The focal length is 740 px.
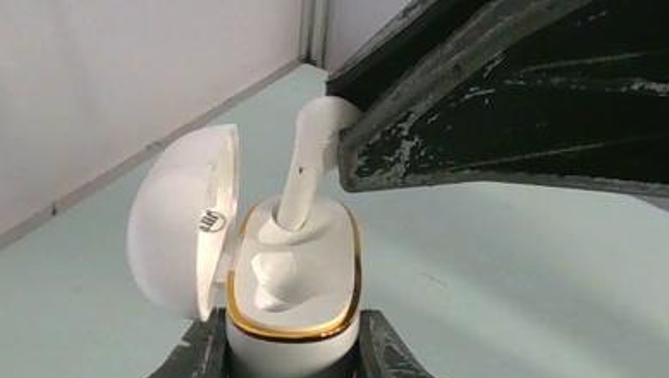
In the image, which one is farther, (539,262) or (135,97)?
(135,97)

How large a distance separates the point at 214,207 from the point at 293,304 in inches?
0.90

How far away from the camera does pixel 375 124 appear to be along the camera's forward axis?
13.7 centimetres

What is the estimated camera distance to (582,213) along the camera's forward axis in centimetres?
75.0

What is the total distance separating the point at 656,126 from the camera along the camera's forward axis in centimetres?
14.1

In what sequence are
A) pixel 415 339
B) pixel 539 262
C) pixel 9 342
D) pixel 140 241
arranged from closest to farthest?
pixel 140 241
pixel 9 342
pixel 415 339
pixel 539 262

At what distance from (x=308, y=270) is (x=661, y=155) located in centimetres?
7.2

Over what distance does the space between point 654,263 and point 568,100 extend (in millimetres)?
623

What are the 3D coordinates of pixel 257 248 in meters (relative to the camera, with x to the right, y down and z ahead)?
(-0.014, 0.011, 0.131)

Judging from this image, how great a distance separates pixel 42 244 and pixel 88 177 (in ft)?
0.35

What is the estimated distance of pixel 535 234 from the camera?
717 mm

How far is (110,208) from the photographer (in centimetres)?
69.3

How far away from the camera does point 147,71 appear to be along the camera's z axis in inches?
29.51

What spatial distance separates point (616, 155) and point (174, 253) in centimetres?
8.7

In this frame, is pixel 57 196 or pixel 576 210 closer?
pixel 57 196

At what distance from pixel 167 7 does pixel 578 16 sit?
0.66 meters

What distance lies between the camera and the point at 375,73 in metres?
0.14

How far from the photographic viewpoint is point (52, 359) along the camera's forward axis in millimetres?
547

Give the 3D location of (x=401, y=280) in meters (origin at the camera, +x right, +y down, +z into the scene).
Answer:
(0.058, 0.081, 0.649)

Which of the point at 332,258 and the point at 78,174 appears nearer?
the point at 332,258

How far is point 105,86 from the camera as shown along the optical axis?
70.8 cm

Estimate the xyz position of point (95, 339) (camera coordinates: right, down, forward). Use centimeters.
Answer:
(-18.7, 11.8, 56.7)

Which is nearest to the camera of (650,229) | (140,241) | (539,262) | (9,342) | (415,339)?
(140,241)
